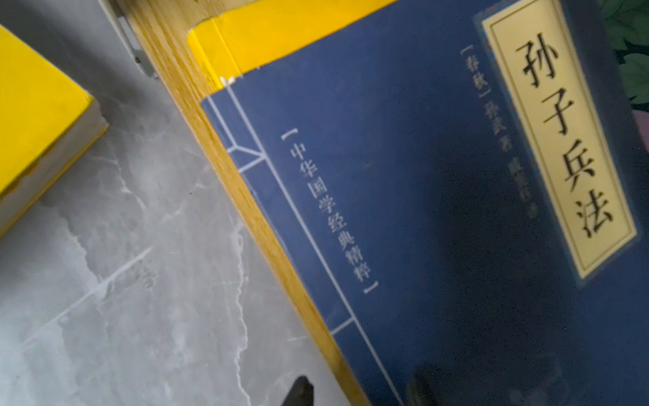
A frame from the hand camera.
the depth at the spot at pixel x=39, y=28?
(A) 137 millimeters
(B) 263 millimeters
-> (A) 137 millimeters
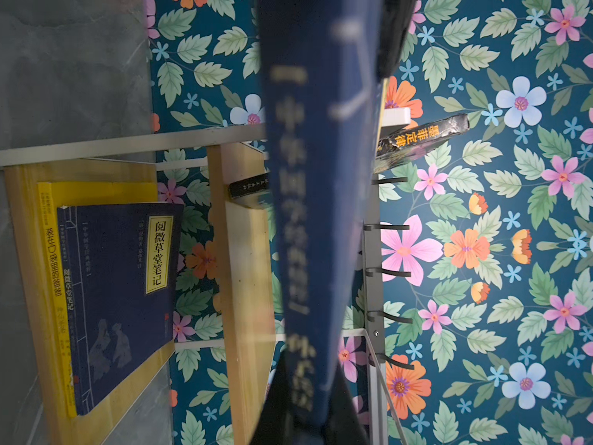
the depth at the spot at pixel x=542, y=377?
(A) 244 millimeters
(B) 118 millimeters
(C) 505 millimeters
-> (C) 505 millimeters
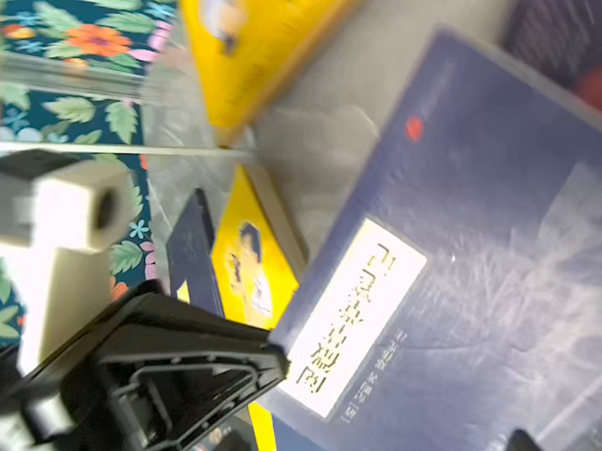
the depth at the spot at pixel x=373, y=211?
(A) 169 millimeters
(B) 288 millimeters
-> (A) 169 millimeters
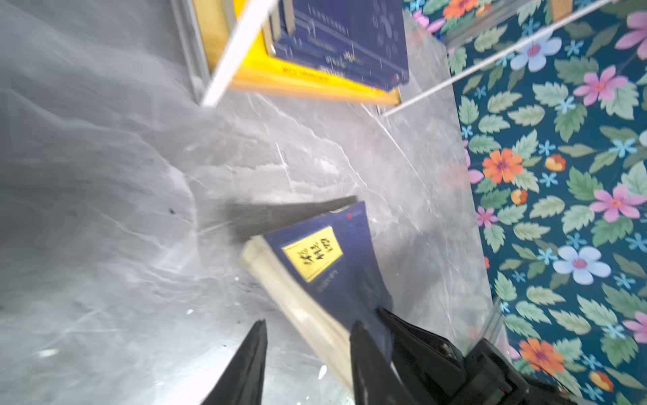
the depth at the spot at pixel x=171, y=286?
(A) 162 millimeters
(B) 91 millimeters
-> (A) 162 millimeters
